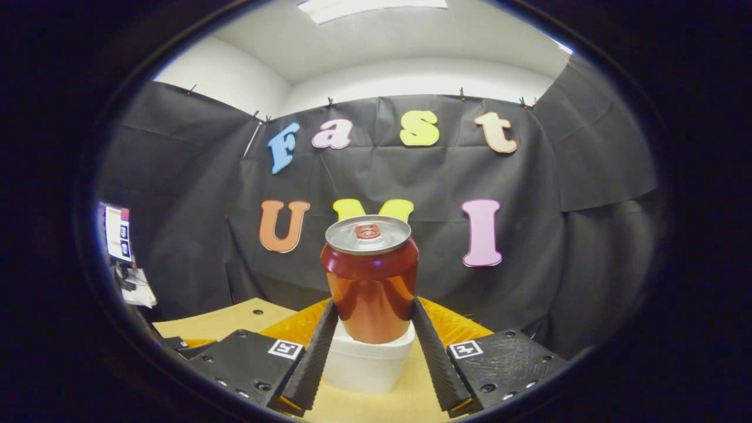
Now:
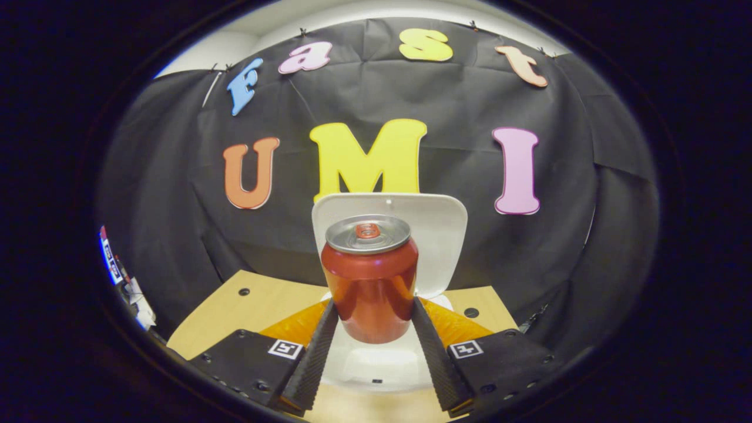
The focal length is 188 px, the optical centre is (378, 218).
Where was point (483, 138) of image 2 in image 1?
[455, 211]
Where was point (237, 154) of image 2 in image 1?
[273, 208]
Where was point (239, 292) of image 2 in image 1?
[253, 312]
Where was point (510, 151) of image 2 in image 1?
[475, 219]
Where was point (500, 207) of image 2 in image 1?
[467, 262]
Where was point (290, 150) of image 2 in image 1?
[317, 214]
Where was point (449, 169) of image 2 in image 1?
[428, 236]
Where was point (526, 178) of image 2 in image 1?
[489, 238]
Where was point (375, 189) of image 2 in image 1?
hidden
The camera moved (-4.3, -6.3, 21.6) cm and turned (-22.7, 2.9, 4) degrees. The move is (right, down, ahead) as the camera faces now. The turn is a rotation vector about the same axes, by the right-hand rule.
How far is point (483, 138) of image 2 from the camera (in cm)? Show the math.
In image 1: (455, 211)
Lens distortion: too large to triangulate
Depth by eye: about 42.7 cm
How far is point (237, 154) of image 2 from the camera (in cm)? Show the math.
In image 1: (273, 208)
Lens distortion: too large to triangulate
Depth by eye: about 53.8 cm
